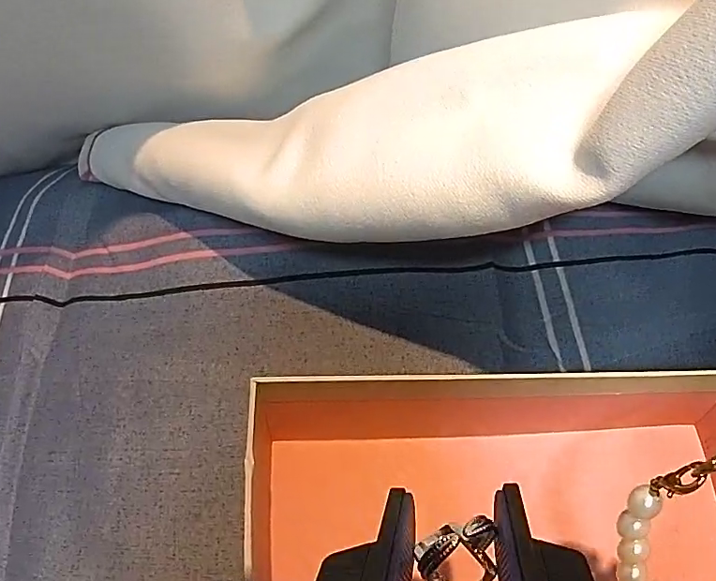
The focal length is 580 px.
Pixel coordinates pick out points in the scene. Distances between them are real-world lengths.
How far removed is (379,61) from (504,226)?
16.9cm

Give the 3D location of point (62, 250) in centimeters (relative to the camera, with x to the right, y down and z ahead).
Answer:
(-17.3, -2.7, 30.5)

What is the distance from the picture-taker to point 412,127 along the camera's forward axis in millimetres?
193

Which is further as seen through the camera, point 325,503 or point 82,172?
point 82,172

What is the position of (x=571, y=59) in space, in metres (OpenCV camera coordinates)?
(0.066, -0.077, 0.167)

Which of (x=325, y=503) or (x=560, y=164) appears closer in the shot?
(x=560, y=164)

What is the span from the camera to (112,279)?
29.2cm

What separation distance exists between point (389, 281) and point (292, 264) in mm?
49

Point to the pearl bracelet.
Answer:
(635, 549)

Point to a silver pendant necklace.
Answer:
[456,554]

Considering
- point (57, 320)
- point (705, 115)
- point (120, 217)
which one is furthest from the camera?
point (120, 217)

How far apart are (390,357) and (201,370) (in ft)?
0.280

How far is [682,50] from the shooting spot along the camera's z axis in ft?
0.374

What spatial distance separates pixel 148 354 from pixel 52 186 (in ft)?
0.525

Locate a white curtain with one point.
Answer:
[456, 7]

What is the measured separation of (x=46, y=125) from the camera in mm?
295

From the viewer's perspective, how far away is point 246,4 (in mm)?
254

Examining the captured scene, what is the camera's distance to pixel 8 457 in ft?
0.748

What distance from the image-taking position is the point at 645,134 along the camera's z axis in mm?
132

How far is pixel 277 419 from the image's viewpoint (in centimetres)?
21.0
